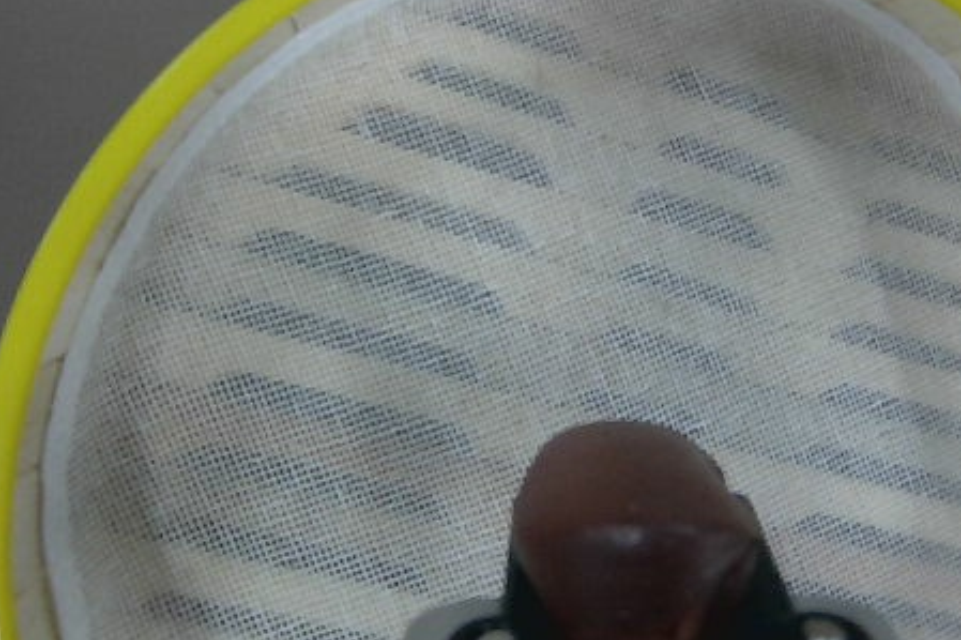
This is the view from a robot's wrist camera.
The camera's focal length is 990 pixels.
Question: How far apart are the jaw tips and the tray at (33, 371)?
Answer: approximately 10.1 centimetres

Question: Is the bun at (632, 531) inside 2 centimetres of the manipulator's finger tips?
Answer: no

